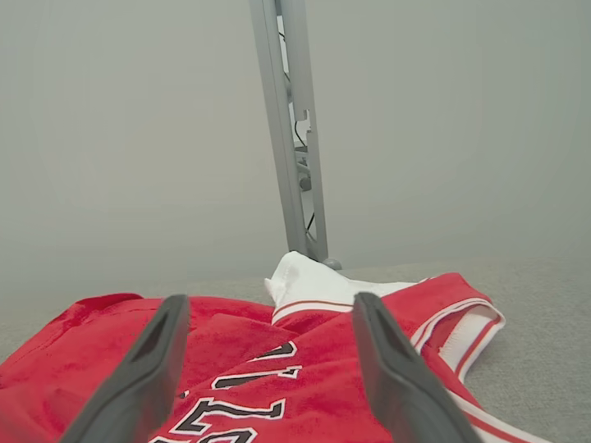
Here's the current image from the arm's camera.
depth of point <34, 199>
about 0.672 m
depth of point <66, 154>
about 0.651 m
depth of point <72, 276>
about 0.714 m
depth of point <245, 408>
about 0.215 m
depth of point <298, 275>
about 0.327 m
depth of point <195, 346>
about 0.264 m
